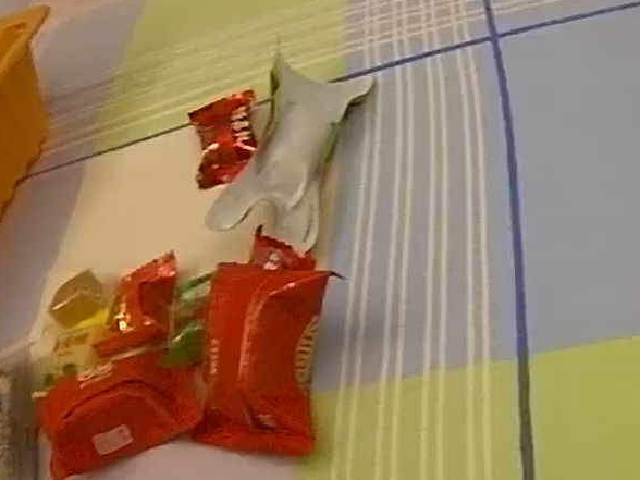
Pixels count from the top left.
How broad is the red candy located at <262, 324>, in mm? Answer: The red candy located at <262, 324>: about 35 mm.
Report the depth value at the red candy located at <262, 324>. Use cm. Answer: Somewhere near 24.9 cm.
